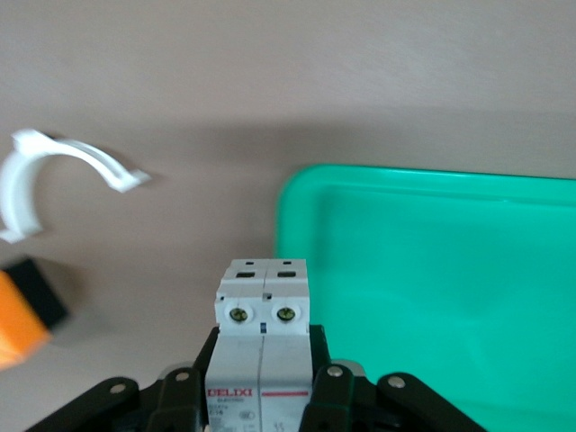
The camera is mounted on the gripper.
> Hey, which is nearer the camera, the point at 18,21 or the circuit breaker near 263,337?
I'd say the circuit breaker near 263,337.
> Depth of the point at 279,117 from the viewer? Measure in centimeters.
The point at 279,117 sits about 26.7 cm away.
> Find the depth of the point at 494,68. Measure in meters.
That's 0.237 m.
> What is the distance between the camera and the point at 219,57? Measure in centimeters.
Depth: 26.0 cm.
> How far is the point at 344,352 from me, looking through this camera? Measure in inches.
I'd estimate 12.7 in.
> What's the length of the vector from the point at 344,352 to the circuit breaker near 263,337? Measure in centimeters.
Close to 20.9 cm.
